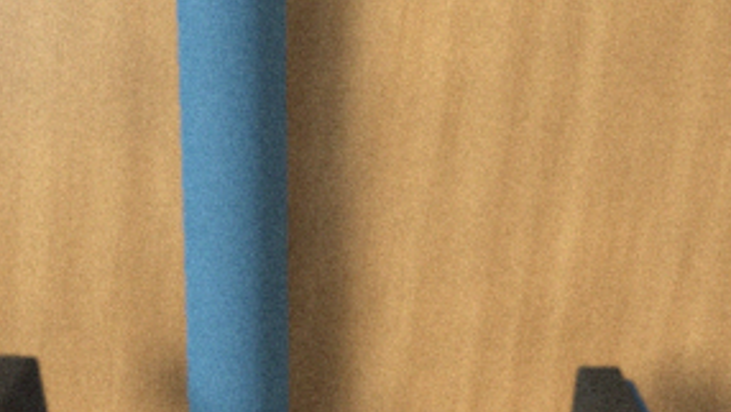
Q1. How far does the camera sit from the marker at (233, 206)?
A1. 113 mm

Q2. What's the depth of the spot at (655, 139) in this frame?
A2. 123 mm

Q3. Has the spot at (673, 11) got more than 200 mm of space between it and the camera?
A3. no

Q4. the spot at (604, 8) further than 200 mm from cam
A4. no

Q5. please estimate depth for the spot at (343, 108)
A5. 126 mm

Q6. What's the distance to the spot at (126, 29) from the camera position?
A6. 126 mm

